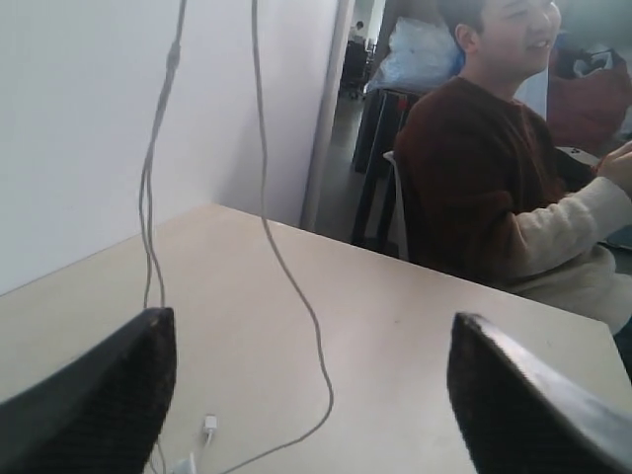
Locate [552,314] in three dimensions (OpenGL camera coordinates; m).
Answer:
(0.349, -0.146, -0.718)

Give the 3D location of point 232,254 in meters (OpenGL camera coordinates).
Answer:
(-0.121, -0.058, -0.721)

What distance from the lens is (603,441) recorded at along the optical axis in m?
0.07

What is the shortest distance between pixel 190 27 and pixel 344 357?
0.51m

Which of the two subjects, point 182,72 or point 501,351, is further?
point 182,72

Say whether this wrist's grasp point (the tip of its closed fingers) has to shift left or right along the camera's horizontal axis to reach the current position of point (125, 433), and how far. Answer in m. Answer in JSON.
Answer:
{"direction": "left", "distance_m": 0.036}

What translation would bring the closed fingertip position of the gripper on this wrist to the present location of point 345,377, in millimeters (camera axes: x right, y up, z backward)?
(31, -137, -387)

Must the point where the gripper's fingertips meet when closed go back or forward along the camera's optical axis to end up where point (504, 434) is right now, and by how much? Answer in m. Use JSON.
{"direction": "back", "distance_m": 0.027}

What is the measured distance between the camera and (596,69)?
3.00m

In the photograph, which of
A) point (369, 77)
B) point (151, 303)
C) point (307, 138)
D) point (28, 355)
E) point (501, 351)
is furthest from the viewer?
point (369, 77)

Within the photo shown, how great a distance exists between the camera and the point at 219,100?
2.748 ft

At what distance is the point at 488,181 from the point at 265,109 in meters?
0.47

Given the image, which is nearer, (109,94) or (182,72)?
(109,94)

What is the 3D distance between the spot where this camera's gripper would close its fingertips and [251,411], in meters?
0.36

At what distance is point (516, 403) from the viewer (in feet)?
0.29

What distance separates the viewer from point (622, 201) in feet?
2.94

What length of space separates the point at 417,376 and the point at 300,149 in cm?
83.7

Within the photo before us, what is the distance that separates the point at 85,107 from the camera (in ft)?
1.87

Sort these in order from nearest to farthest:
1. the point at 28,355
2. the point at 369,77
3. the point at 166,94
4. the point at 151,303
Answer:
the point at 28,355 < the point at 151,303 < the point at 166,94 < the point at 369,77

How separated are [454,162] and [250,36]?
0.44m

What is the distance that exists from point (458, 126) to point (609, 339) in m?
0.45

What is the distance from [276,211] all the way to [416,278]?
550 mm

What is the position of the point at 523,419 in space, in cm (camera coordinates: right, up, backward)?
(3.7, -3.6, -8.5)

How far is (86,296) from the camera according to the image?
0.56 meters

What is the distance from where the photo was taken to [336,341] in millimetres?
563

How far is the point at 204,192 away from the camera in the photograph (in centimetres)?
87.2
